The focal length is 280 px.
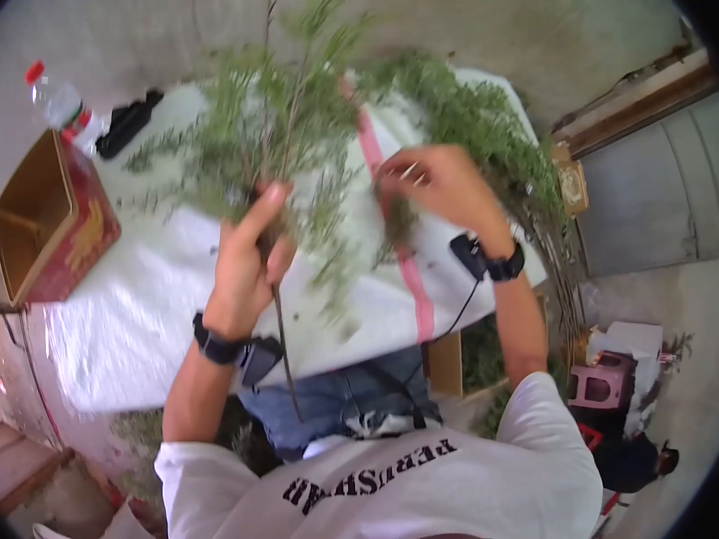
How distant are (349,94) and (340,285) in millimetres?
299

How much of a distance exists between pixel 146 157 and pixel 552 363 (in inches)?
74.10

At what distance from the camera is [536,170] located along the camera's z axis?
45.4 cm

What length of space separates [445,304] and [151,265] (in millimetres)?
427

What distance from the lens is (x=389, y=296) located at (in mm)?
375

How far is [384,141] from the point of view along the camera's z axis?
395 millimetres

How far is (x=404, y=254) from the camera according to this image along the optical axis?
40.0cm

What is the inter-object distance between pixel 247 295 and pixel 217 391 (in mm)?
128

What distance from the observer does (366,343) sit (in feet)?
1.224

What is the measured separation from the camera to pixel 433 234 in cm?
35.9

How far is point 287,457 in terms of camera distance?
483mm

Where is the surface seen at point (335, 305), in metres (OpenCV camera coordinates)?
(-0.032, 0.046, 0.358)

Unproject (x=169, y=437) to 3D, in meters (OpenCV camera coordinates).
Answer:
(-0.240, 0.222, 0.244)

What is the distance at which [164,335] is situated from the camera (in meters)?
0.295

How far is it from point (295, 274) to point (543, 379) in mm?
361

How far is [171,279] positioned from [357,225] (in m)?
0.266

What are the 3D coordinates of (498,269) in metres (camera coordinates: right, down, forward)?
(0.155, 0.000, 0.282)

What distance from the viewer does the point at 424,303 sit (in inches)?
15.42
